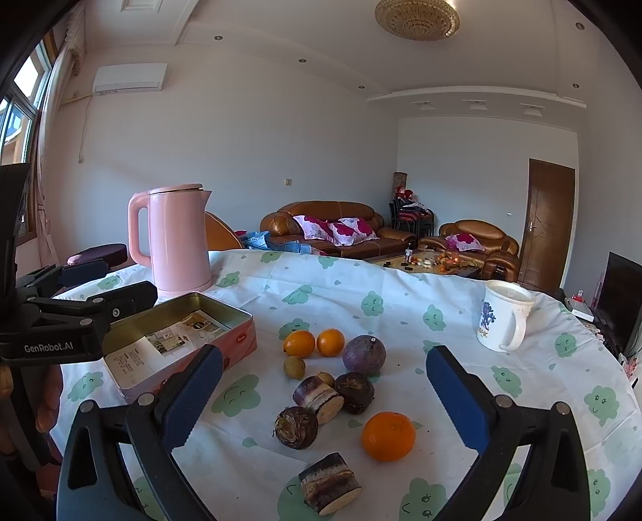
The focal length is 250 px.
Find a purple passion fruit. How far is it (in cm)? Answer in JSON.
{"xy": [364, 355], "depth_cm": 26.4}
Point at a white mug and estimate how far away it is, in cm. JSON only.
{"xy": [504, 321], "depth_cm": 29.9}
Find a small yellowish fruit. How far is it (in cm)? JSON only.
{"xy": [294, 367], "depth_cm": 26.3}
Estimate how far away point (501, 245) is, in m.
2.913
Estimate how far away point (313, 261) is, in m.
0.540
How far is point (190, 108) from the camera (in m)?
1.865
